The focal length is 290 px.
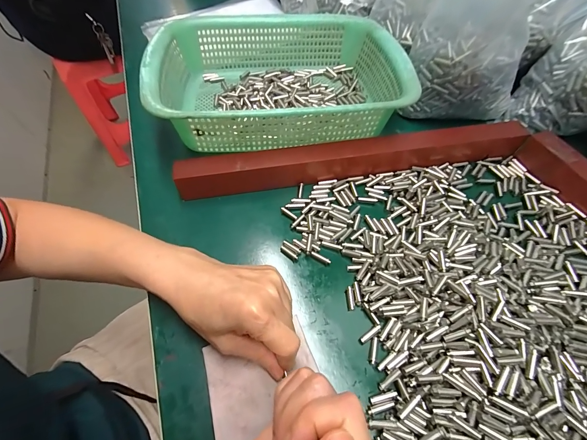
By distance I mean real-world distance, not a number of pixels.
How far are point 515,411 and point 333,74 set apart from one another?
436 mm

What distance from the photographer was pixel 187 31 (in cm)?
39.0

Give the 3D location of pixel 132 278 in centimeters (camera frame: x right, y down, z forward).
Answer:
(-13.0, 4.8, 23.1)

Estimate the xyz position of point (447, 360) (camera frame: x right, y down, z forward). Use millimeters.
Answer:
(120, 109, 223)

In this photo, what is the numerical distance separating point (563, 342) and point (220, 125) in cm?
35.2

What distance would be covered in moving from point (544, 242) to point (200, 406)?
0.350 metres

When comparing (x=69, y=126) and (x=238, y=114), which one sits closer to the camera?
(x=238, y=114)

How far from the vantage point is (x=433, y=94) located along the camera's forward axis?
35.3cm

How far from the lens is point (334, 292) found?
0.876 ft

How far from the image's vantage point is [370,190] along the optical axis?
0.327 meters

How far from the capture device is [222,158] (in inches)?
12.14

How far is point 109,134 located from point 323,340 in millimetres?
1426

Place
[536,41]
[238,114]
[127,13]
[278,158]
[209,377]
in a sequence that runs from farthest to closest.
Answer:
1. [127,13]
2. [536,41]
3. [278,158]
4. [238,114]
5. [209,377]

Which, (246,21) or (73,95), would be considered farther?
(73,95)

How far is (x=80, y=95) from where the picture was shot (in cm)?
114.4

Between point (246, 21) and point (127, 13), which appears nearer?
point (246, 21)

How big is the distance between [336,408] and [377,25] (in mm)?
444

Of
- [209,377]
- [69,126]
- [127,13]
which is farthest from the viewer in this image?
[69,126]

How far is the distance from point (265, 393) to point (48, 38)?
1314 mm

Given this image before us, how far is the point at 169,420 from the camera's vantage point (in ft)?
0.701

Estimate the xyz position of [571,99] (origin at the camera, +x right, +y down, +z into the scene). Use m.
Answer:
(0.316, -0.137, 0.325)

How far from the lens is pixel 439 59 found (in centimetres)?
32.1

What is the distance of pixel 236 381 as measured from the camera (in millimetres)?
224
